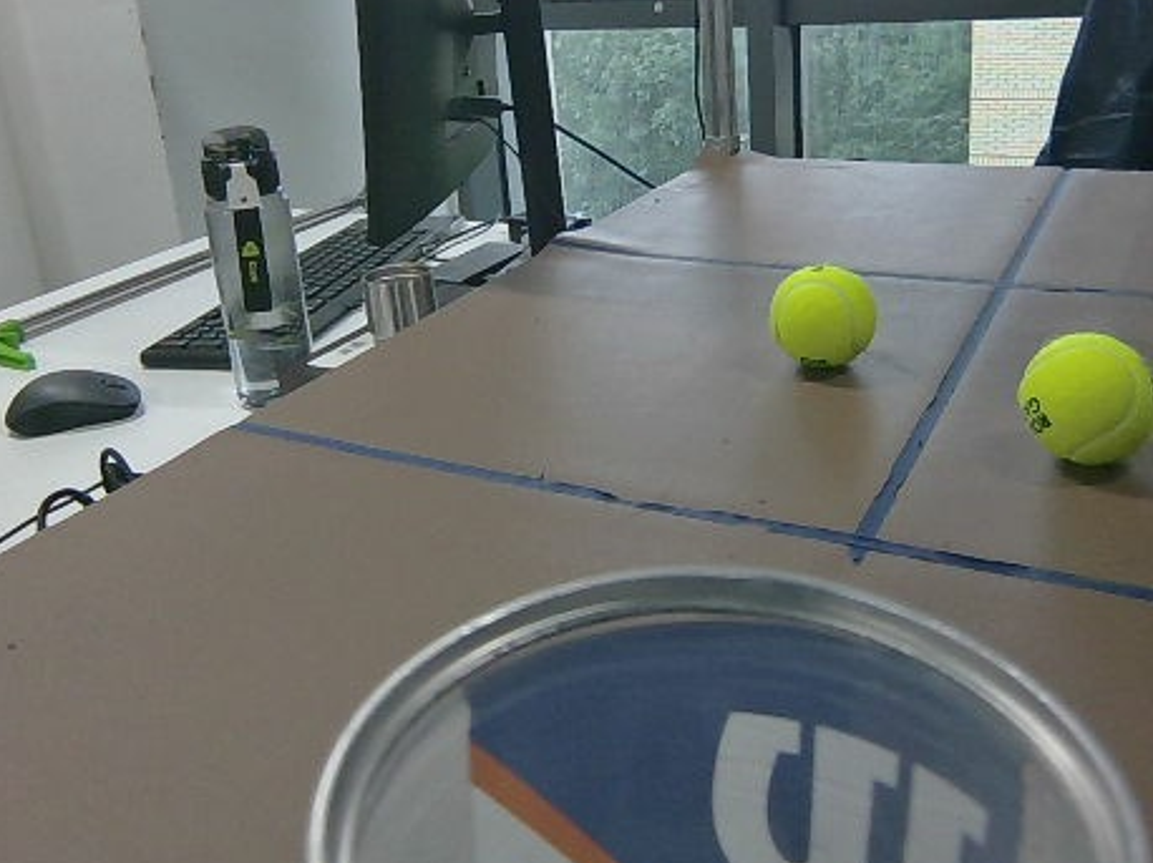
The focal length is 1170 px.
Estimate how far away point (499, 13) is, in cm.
121.8
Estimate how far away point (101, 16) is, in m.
2.278
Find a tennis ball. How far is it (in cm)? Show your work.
Position in the image: (1088, 391)
Opposite edges: (1040, 349), (1138, 446)
Size in pixels = sqrt((1138 - 1040)^2 + (446 - 349)^2) = 138 px
True size ≈ 6.7 cm
Depth = focal length * true size / size in pixels = 1170 * 6.7 / 138 = 56.8 cm
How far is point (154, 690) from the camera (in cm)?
47.8
